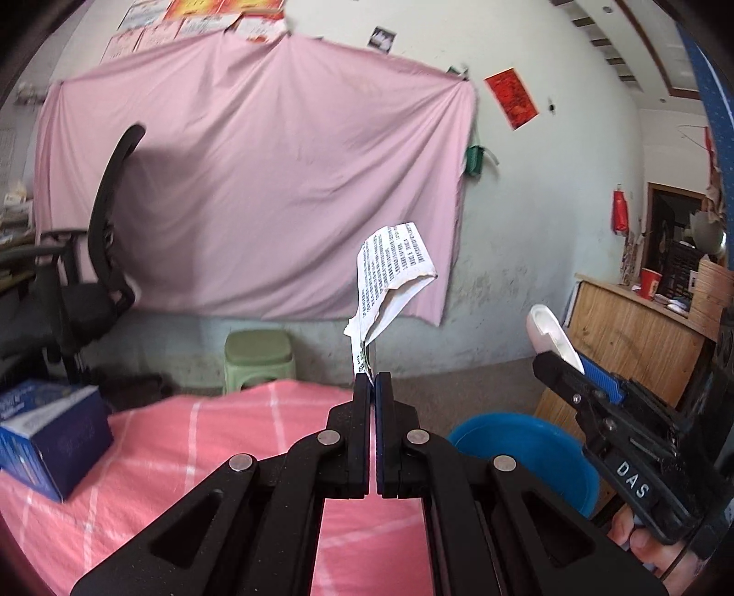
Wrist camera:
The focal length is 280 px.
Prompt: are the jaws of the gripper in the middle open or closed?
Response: they're closed, pinching a piece of printed paper.

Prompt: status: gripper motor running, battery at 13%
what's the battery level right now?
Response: the battery is at 13%.

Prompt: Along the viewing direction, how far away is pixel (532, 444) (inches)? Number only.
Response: 15.5

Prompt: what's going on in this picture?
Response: a black gripper is holding up a piece of printed paper in a room with a pink checked cloth in front, a pink sheet hung on the wall, an office chair and a blue basin, while a hand holds another gripper at the right.

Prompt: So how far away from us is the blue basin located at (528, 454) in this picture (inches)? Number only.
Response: 15.6

